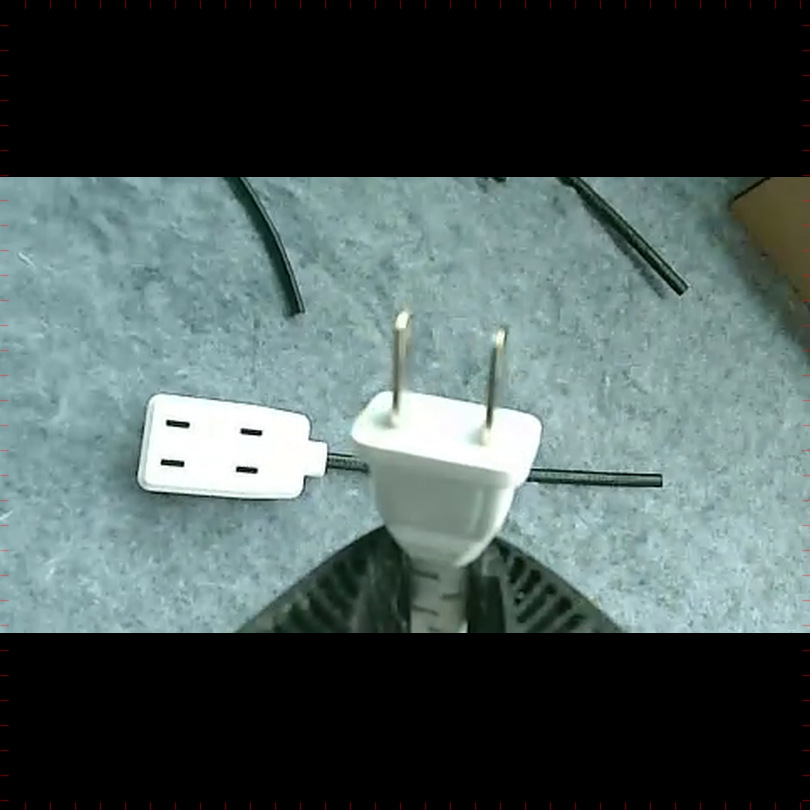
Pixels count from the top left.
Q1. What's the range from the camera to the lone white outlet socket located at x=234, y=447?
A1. The lone white outlet socket located at x=234, y=447 appears at a camera distance of 23.5 cm.

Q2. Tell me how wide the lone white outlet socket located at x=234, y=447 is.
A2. The estimated width of the lone white outlet socket located at x=234, y=447 is 3.0 cm.

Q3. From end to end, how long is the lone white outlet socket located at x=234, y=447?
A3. The maximum extent of the lone white outlet socket located at x=234, y=447 is roughly 5.6 cm.

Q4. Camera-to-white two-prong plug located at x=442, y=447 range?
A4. The depth at the white two-prong plug located at x=442, y=447 is 9.7 cm.

